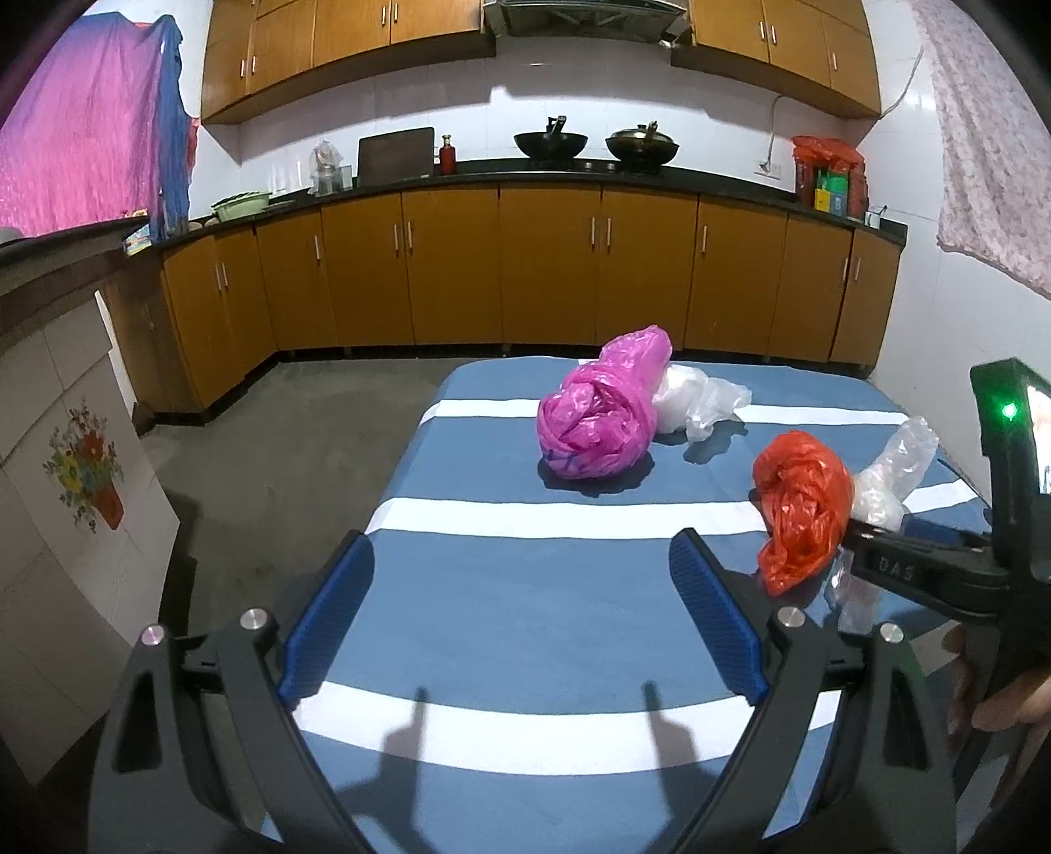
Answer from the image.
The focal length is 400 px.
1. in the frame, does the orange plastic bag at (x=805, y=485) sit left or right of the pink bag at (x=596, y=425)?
right
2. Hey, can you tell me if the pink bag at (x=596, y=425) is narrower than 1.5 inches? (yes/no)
no
